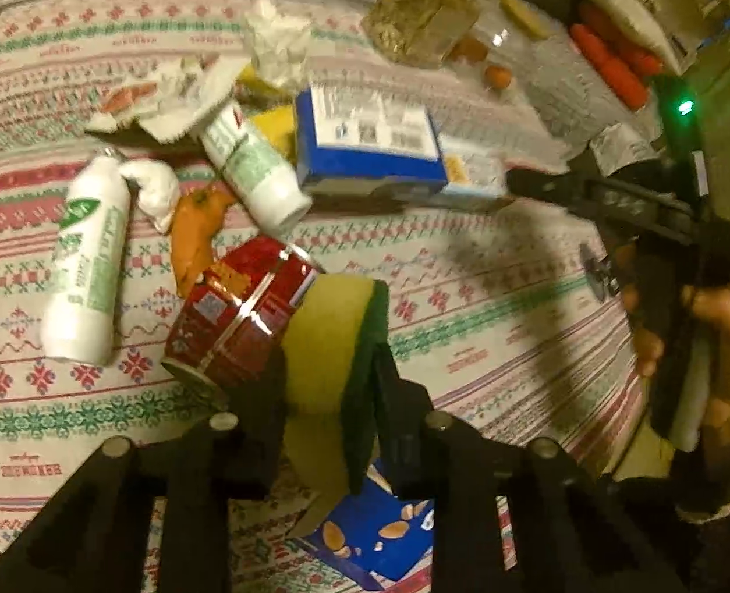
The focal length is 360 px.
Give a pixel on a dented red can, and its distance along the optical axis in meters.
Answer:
(240, 313), 0.158 meters

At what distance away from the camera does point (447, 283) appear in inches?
10.31

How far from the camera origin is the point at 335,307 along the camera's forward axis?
11.9 centimetres

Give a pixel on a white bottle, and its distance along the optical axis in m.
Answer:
(86, 266), 0.124 m

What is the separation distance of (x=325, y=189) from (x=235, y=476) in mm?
158

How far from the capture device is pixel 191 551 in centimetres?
4.2

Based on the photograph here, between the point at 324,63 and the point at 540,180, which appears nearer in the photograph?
the point at 540,180

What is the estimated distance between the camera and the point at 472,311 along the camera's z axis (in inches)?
10.49

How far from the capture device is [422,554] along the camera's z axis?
0.17 meters

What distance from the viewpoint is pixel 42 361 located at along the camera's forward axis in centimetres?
12.6

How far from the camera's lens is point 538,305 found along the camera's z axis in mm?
312

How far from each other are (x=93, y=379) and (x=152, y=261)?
74 mm

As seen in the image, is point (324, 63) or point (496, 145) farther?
point (496, 145)

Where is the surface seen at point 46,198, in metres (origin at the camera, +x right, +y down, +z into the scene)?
(-0.188, -0.054, 0.144)

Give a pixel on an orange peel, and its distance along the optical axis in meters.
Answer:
(197, 231), 0.175 meters

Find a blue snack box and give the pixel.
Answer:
[374, 534]

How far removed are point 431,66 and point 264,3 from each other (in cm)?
23.1

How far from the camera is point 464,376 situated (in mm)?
244

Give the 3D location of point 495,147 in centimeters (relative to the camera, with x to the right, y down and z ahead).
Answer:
(15.4, -16.6, 36.7)

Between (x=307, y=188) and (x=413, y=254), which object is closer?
(x=307, y=188)

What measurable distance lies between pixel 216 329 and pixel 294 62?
0.20 m
